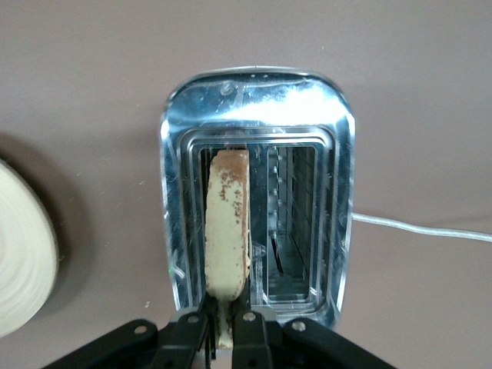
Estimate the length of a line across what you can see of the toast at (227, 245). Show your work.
Actual size ≈ 9.4 cm
Endpoints: (227, 149), (227, 348)
Size in pixels = 348 - 149 = 199 px
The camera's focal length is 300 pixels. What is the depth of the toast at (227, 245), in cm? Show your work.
Distance from the camera = focal length * actual size / size in pixels = 300 * 9.4 / 199 = 14.2 cm
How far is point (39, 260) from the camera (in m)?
0.401
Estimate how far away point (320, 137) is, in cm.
22.3
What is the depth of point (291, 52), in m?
0.373
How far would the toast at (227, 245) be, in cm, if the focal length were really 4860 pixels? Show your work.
Distance from the camera = focal length * actual size / size in pixels = 4860 * 9.4 / 199 = 229.6 cm
